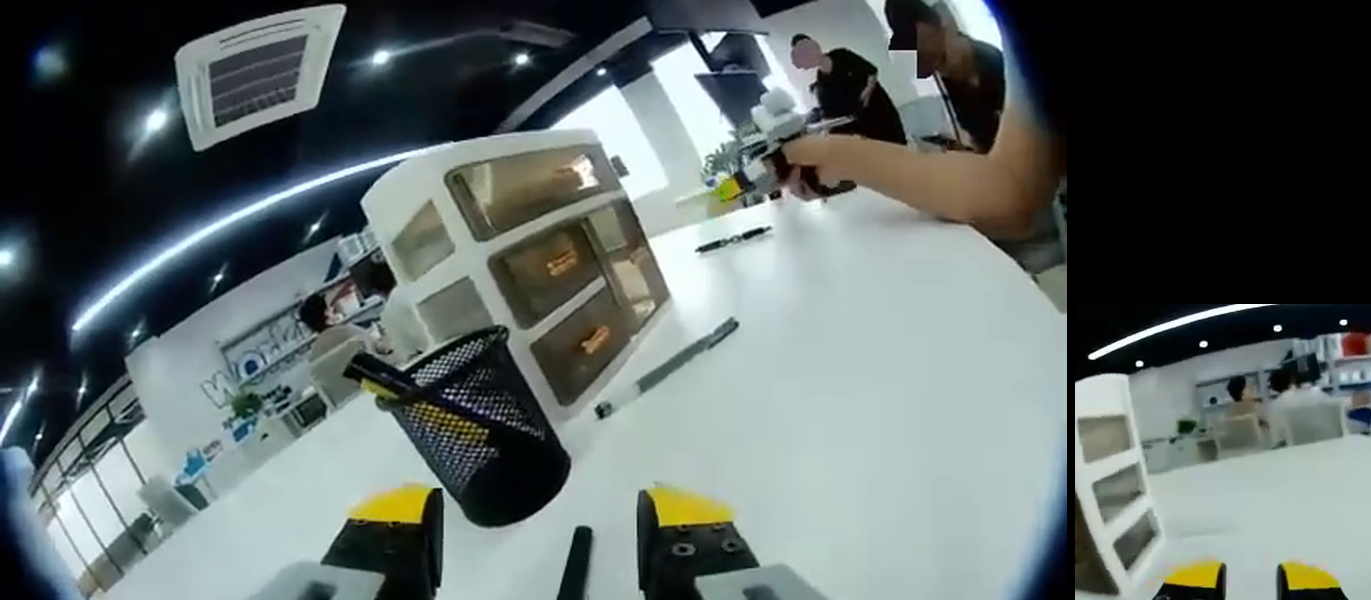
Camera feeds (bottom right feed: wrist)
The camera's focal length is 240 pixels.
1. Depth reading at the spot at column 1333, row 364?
415.6 cm
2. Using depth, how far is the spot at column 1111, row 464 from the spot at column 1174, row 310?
335.3 cm
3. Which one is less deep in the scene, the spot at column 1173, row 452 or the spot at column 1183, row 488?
the spot at column 1183, row 488
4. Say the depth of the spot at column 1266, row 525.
34.0 cm
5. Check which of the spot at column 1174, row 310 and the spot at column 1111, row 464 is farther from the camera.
the spot at column 1174, row 310
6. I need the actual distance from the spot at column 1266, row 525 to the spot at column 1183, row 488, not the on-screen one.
39.2 cm
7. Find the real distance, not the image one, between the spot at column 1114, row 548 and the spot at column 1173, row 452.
251.8 cm
